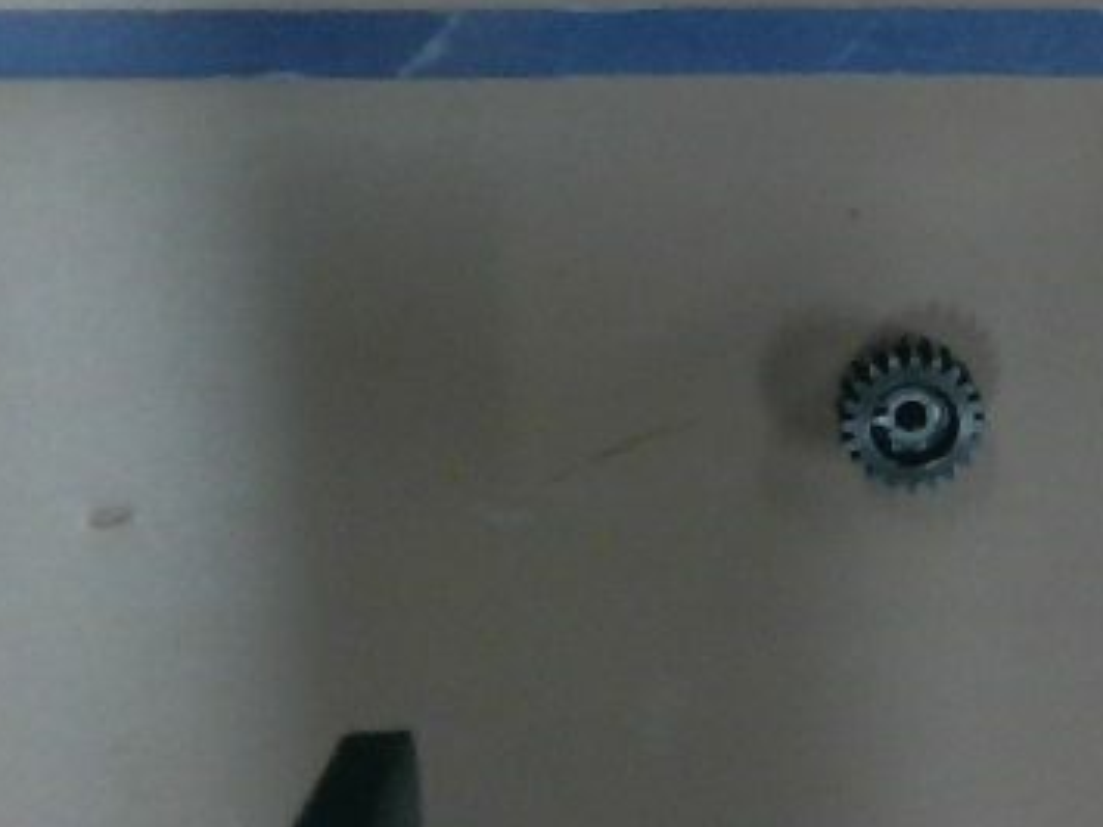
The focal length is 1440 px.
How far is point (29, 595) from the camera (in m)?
0.210
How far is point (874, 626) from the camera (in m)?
0.213
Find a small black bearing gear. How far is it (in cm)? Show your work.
Position in the image: (908, 405)
Edges: (911, 337), (911, 486)
Size in pixels = 486 − 337 = 149 px
True size ≈ 2.2 cm
Distance from the camera = focal length × true size ÷ size in pixels = 1440 × 2.2 ÷ 149 = 21.3 cm
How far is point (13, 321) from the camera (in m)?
0.202
